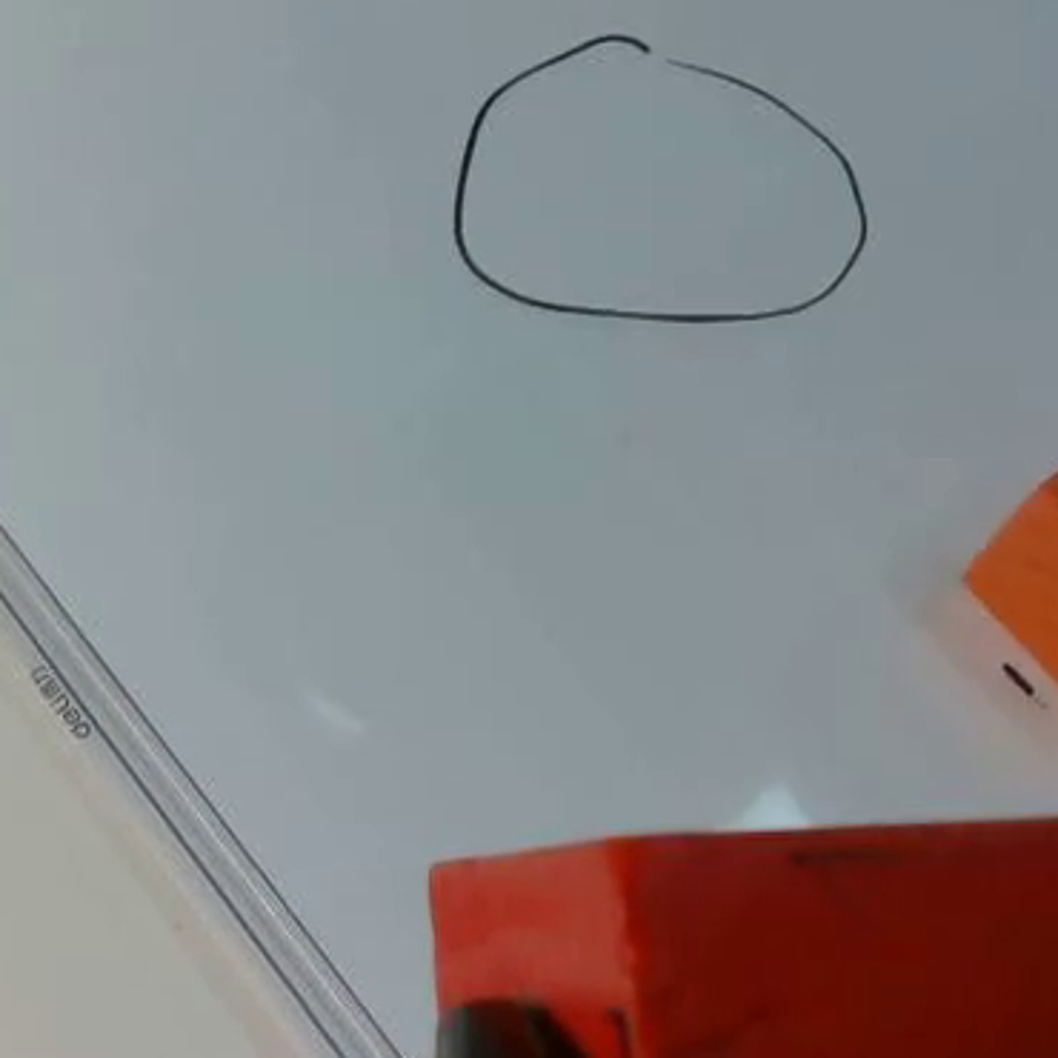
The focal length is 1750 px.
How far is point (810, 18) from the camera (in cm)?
49.7
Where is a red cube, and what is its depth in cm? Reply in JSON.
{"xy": [859, 1025], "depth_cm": 10.7}
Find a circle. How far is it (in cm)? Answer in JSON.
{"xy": [659, 181], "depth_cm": 47.4}
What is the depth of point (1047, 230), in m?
0.469
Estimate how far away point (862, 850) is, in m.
0.111
